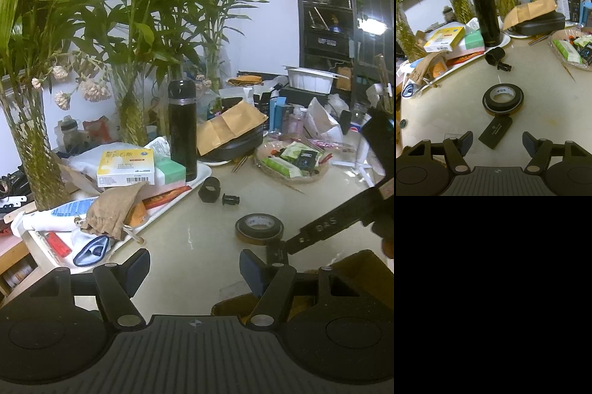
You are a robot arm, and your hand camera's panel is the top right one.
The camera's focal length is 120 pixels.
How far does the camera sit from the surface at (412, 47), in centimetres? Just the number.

38.8

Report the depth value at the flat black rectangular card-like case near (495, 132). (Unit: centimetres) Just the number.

21.7

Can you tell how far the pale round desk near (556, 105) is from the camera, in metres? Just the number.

0.241

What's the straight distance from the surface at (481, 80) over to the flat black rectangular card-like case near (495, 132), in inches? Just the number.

6.1

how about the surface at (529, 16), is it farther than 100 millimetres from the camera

Yes

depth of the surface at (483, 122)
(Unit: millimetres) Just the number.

252

